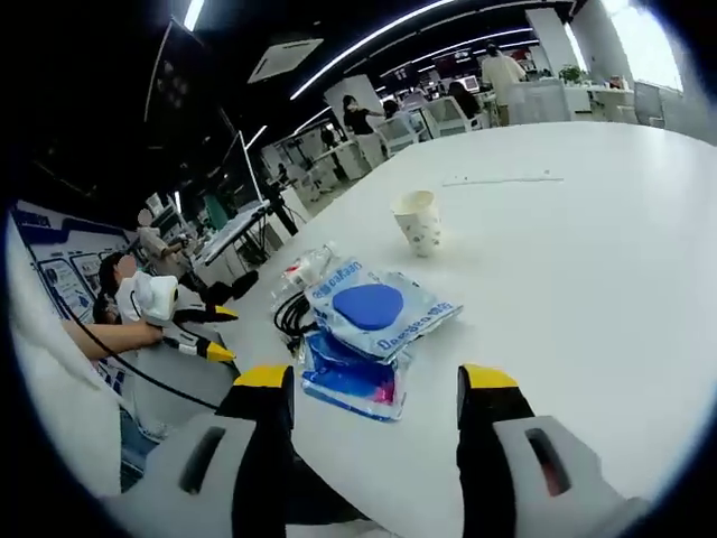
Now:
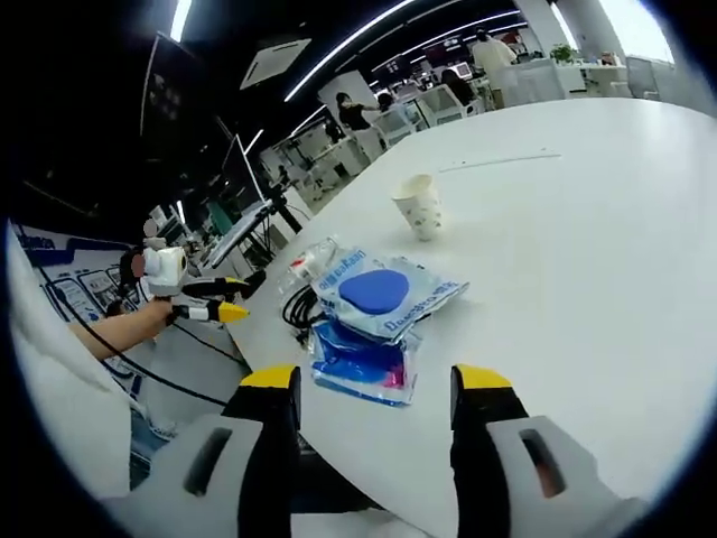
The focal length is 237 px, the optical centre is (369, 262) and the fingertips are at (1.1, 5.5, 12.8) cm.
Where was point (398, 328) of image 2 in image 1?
[391, 348]
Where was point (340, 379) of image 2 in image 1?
[330, 390]
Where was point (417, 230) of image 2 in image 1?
[415, 246]
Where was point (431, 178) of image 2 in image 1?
[433, 196]
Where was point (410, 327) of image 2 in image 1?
[403, 348]
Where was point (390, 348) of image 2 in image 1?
[382, 366]
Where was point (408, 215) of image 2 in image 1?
[407, 231]
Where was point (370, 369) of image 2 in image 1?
[360, 383]
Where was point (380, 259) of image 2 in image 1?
[375, 272]
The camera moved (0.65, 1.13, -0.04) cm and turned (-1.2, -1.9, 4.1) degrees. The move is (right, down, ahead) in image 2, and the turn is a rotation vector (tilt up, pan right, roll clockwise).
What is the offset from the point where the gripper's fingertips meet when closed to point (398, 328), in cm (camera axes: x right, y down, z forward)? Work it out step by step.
Match in image 1: (391, 348)
Lens distortion: too large to triangulate
Estimated depth ≈ 18.9 cm
Right of the camera ≈ 2.3 cm
Down from the camera ≈ 5.5 cm
Offset = (right, down, depth) - fingertips = (2.3, 5.5, 18.9) - (1.1, 5.5, 12.8) = (1.2, 0.0, 6.1) cm
Is that point where the fingertips would close? no
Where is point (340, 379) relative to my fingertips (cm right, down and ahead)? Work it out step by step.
Match in image 1: (330, 390)
Lens distortion: too large to triangulate
Estimated depth ≈ 23.3 cm
Right of the camera ≈ -3.2 cm
Down from the camera ≈ 12.7 cm
Offset = (right, down, depth) - fingertips = (-3.2, 12.7, 23.3) - (1.1, 5.5, 12.8) = (-4.3, 7.2, 10.5) cm
Is that point where the fingertips would close? no
